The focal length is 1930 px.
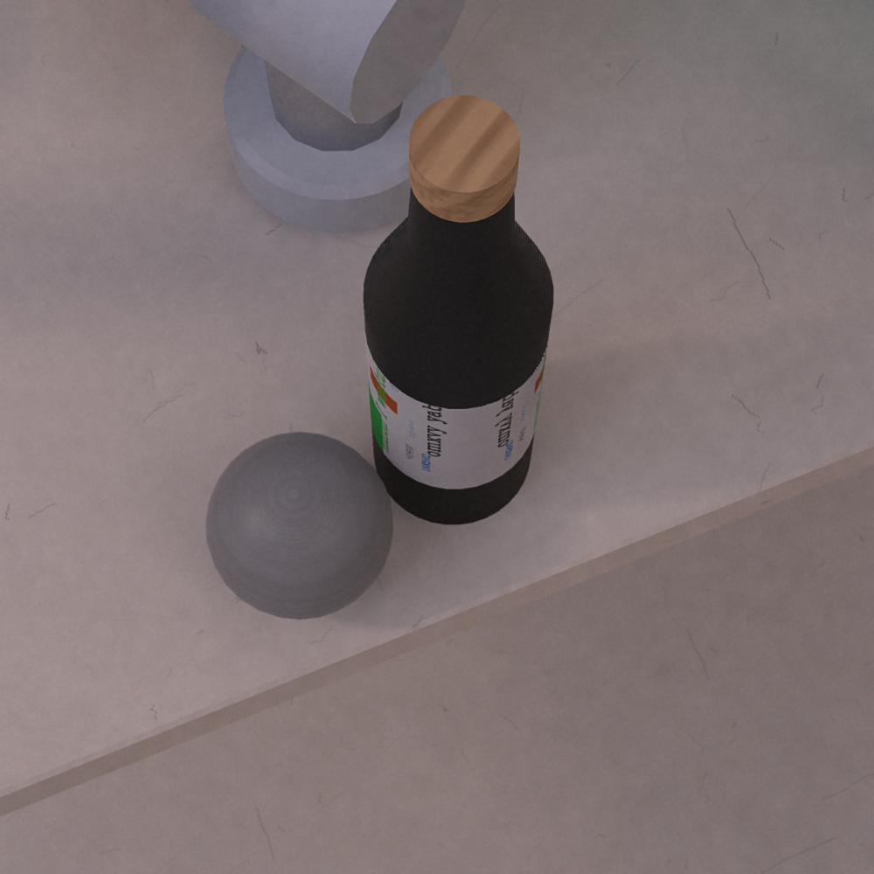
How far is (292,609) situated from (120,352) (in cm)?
14.1

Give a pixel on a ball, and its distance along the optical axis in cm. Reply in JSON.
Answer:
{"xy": [299, 525], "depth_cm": 65.5}

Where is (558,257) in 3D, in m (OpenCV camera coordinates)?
(0.048, -0.071, 0.765)

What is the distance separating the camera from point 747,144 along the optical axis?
78.5cm

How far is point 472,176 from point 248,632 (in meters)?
0.251

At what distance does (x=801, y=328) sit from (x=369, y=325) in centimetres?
22.3

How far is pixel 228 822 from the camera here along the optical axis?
1.446 m

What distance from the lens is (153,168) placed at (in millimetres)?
779

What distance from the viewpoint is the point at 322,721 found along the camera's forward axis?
1.474 m

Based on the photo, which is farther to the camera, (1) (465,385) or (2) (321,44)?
(2) (321,44)

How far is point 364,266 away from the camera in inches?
30.06

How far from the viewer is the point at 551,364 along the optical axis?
2.456 feet

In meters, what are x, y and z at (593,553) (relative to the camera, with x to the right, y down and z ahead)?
(0.058, 0.044, 0.721)

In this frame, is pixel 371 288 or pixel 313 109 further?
pixel 313 109

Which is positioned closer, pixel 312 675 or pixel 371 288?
pixel 371 288

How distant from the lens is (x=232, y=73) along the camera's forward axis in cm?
75.6

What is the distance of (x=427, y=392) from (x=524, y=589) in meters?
0.138

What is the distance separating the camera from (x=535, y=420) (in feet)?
2.237
